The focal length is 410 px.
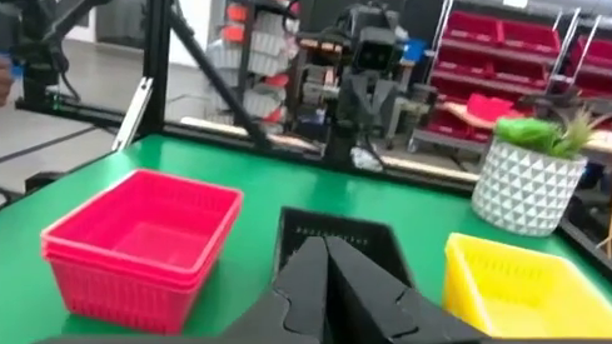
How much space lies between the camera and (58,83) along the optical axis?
748mm

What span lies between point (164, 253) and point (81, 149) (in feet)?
9.792

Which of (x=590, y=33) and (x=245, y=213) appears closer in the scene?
(x=245, y=213)

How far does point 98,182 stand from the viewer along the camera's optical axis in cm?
51.0

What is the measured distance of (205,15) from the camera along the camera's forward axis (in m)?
3.792

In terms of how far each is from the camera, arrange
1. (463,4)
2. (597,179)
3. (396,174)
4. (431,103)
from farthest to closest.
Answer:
(463,4)
(597,179)
(396,174)
(431,103)

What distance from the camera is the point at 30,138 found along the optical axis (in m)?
2.884

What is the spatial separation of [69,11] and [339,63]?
19.78 inches

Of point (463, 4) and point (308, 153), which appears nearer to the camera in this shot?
point (308, 153)

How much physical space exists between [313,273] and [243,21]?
2.420m

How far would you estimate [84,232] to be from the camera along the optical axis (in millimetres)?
306

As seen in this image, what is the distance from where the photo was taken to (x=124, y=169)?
56.5cm

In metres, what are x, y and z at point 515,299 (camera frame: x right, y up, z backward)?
(0.199, -0.122, -0.393)

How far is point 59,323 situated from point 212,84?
0.502m

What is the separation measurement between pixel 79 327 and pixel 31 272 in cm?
8.5

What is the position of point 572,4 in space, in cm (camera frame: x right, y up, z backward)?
(240.3, 151.5, -381.5)

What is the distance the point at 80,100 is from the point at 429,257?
70.7cm

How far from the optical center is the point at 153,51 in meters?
0.696

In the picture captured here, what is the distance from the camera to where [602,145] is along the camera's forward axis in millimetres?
2051

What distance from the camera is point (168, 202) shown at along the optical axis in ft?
1.306

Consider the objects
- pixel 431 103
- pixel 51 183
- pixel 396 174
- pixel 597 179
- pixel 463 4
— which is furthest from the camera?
pixel 463 4

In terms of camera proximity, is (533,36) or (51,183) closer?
(51,183)

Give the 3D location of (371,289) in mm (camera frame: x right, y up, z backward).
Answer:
(12, -21, -74)
